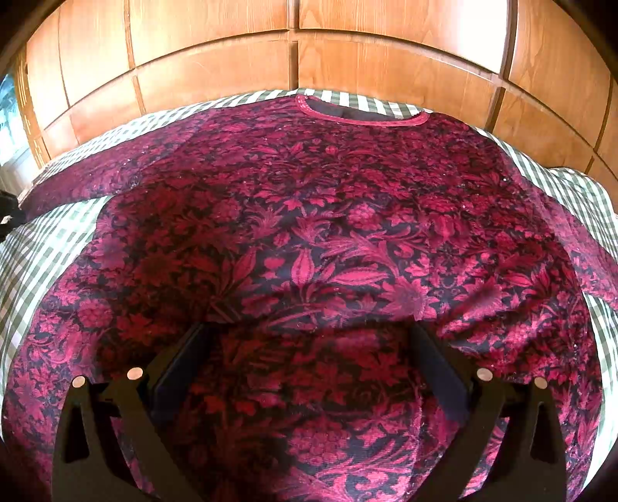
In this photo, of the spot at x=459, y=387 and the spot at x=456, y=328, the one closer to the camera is the spot at x=459, y=387.
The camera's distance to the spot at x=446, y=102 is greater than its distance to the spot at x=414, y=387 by 0.242 m.
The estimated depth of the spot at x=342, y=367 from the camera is 0.090 m.
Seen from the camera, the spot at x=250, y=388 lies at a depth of 0.083 m.
